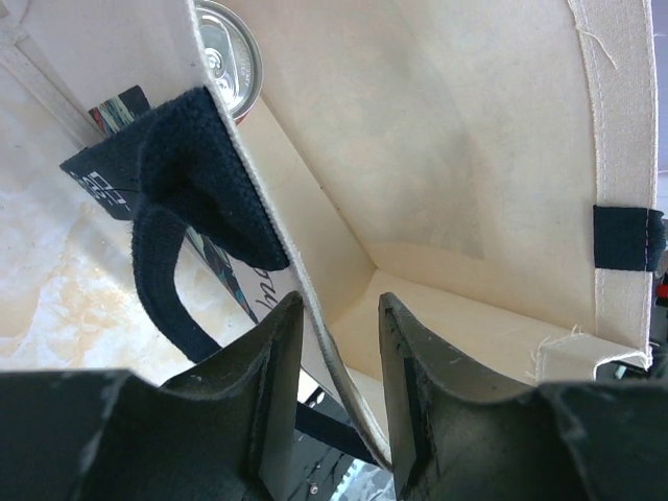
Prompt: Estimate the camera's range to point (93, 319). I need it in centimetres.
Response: 28.0 centimetres.

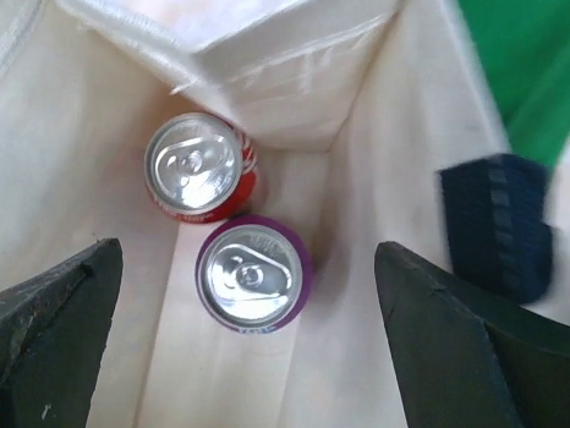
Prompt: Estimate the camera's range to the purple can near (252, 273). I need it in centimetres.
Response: 25.2 centimetres.

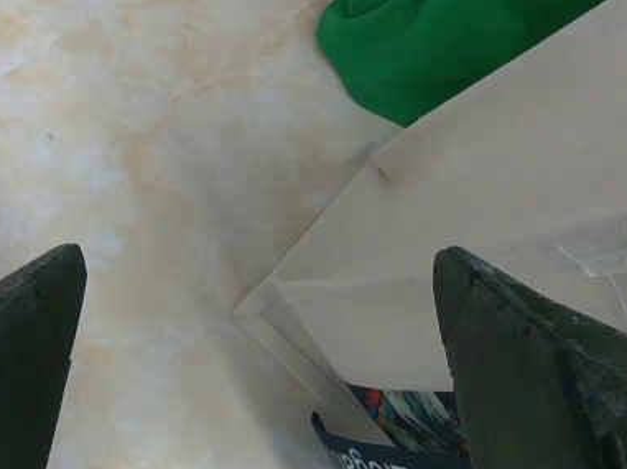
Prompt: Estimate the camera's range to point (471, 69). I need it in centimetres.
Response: 39.7 centimetres.

